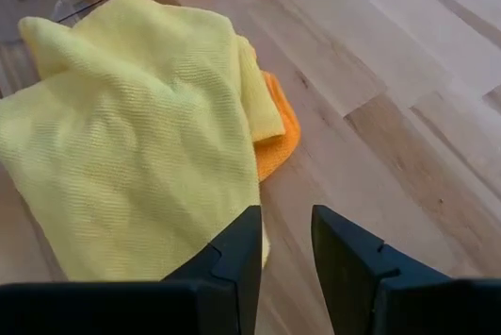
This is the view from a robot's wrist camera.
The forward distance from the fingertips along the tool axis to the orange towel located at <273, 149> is 9.5 centimetres.
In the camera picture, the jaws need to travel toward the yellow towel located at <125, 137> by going up.
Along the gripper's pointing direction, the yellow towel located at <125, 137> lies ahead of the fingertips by 7.1 centimetres.
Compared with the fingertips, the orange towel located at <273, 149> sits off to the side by 0.4 centimetres to the left.
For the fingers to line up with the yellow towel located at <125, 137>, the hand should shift 8.8 centimetres to the left.
